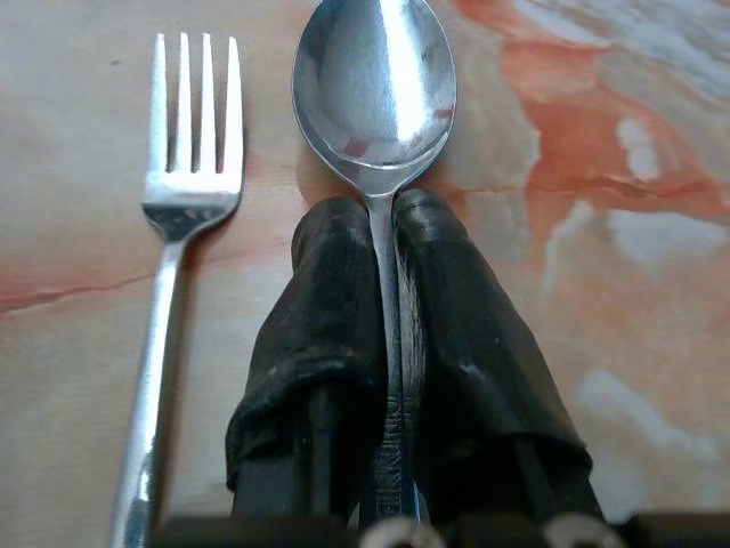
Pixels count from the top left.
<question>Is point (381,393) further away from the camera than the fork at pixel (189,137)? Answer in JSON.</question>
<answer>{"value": false}</answer>
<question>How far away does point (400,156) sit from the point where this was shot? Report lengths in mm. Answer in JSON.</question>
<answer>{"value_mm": 120}</answer>
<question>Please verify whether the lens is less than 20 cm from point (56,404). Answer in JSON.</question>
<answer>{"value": true}</answer>
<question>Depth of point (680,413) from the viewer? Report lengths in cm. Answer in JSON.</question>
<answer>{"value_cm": 9.9}</answer>
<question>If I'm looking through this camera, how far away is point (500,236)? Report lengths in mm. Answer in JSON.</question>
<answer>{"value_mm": 116}</answer>
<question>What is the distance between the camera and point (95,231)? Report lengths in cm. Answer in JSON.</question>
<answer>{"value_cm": 10.5}</answer>
